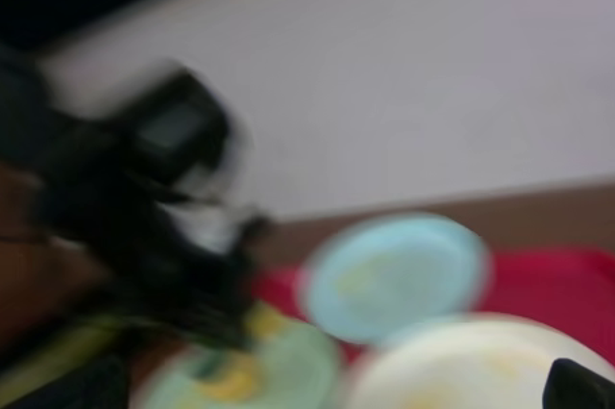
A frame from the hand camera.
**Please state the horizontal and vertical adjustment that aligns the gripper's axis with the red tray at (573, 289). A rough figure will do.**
Go 201 millimeters to the right and 137 millimeters down.

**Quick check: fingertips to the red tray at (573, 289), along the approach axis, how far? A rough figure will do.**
About 240 millimeters, forward only.

